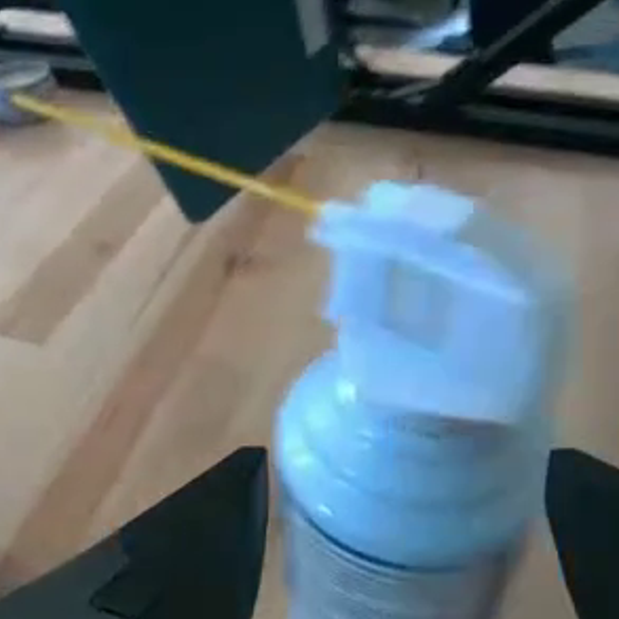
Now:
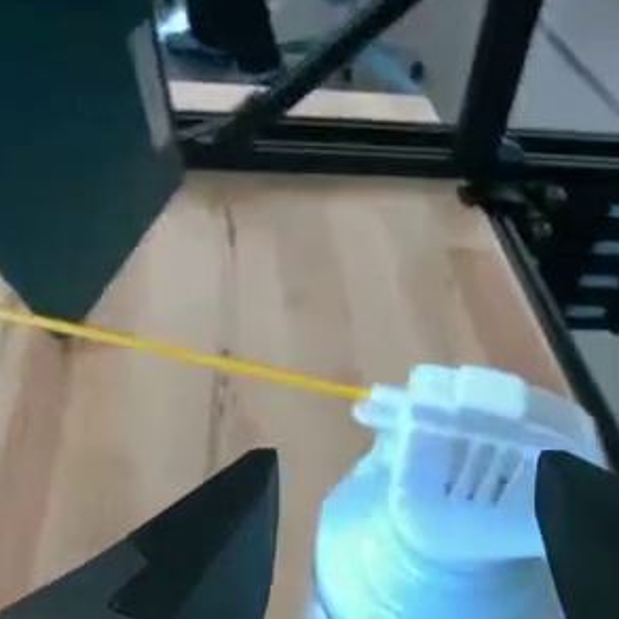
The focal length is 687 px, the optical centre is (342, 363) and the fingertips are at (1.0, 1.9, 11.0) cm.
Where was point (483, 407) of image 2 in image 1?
[419, 221]
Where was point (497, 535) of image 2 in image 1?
[451, 389]
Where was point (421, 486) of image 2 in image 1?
[358, 315]
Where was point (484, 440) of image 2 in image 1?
[417, 259]
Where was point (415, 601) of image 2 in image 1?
[371, 466]
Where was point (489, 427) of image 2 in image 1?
[423, 245]
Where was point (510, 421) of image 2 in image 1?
[443, 238]
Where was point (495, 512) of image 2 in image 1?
[441, 360]
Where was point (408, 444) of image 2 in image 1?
[348, 264]
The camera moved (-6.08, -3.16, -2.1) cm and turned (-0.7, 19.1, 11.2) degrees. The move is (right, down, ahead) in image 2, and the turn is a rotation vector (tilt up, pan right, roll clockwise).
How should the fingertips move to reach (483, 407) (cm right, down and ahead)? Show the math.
Same point in image 1: (419, 221)
Lens distortion: small
With the camera's turn undone = (419, 221) rotated by (0.7, -19.1, -11.2) degrees = (157, 219)
Disparity in x = 157 - 483 = -326 px
Pixels from centre = 157 - 342 = -185 px
Depth = (focal length × move right - pixels from centre × move ahead) / disparity = (687 × (-6.08) - (-185) × (-2.1)) / (-326) = (-4176.96 - 388.5) / (-326) = -4565.46 / (-326) = 14.0 cm
Right of the camera = (x - centre x) × depth / focal length = (483 - 342) × 14.0 / 687 = 2.9 cm
Down from the camera = (y - centre y) × depth / focal length = (407 - 363) × 14.0 / 687 = 0.9 cm
From the fingertips = (right, down, depth) - fingertips = (2.9, 0.9, 14.0) - (1.0, 1.9, 11.0) = (1.9, -1.0, 3.0) cm
Between the fingers? no
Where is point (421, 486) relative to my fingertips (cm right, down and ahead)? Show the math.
Same point in image 1: (358, 315)
Lens distortion: small
With the camera's turn undone = (358, 315) rotated by (0.7, -19.1, -11.2) degrees = (112, 325)
Disparity in x = 112 - 421 = -309 px
Pixels from centre = 112 - 342 = -230 px
Depth = (focal length × move right - pixels from centre × move ahead) / disparity = (687 × (-6.08) - (-230) × (-2.1)) / (-309) = (-4176.96 - 483) / (-309) = -4659.96 / (-309) = 15.1 cm
Right of the camera = (x - centre x) × depth / focal length = (421 - 342) × 15.1 / 687 = 1.7 cm
Down from the camera = (y - centre y) × depth / focal length = (486 - 363) × 15.1 / 687 = 2.7 cm
From the fingertips = (right, down, depth) - fingertips = (1.7, 2.7, 15.1) - (1.0, 1.9, 11.0) = (0.7, 0.8, 4.1) cm
Between the fingers? no
